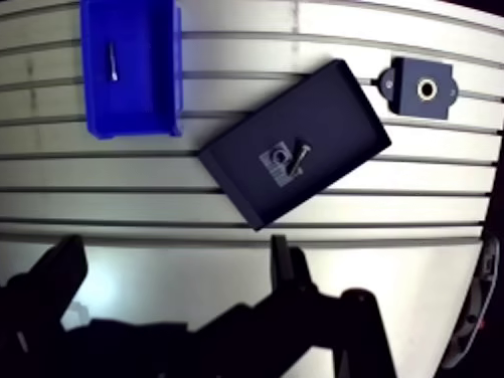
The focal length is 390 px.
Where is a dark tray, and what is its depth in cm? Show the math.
Location: (320, 115)
Opposite edges: (225, 193), (366, 98)
Span in pixels = sqrt((366 - 225)^2 + (193 - 98)^2) = 170 px
Actual span: about 21.2 cm
Distance from the camera = focal length * actual span / span in pixels = 390 * 21.2 / 170 = 48.6 cm
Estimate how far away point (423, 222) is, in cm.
53.5
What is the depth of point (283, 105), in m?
0.461
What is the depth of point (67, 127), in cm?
46.6
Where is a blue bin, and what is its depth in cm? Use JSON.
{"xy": [132, 64], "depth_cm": 43.7}
